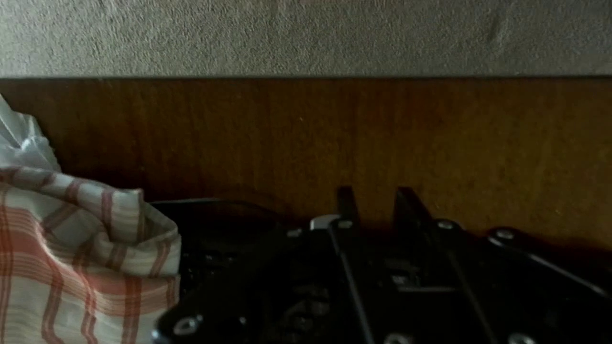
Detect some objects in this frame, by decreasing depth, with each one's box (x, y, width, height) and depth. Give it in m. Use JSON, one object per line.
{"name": "white plastic bag", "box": [0, 95, 61, 77], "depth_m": 0.277}
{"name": "red plaid cloth", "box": [0, 167, 180, 177], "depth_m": 0.216}

